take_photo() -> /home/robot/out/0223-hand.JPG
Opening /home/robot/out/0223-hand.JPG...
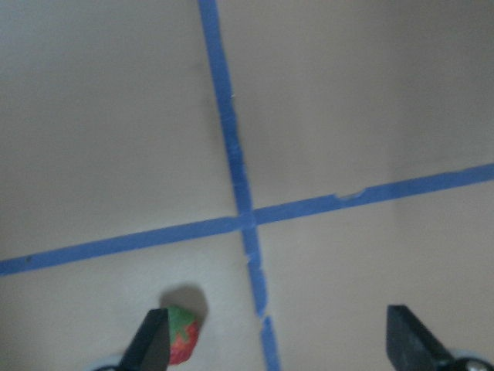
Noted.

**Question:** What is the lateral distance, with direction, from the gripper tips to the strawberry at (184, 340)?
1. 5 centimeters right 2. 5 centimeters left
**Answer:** 2

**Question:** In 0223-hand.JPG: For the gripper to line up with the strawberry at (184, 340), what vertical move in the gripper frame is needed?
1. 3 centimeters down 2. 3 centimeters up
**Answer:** 1

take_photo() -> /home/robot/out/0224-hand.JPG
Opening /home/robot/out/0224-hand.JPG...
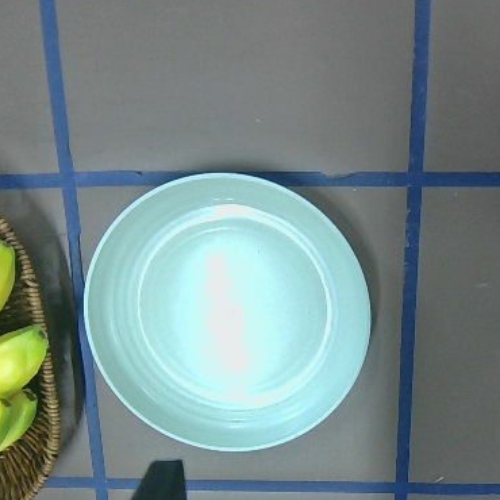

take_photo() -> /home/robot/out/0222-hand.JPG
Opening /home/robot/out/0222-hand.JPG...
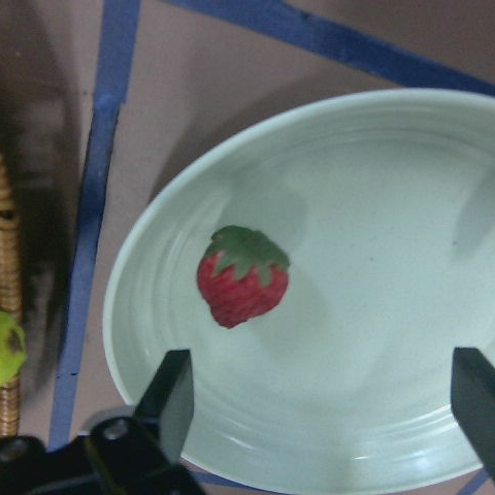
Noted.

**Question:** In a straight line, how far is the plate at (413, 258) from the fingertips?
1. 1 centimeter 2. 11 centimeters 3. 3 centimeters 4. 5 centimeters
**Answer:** 4

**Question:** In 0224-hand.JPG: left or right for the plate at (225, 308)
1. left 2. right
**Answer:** 1

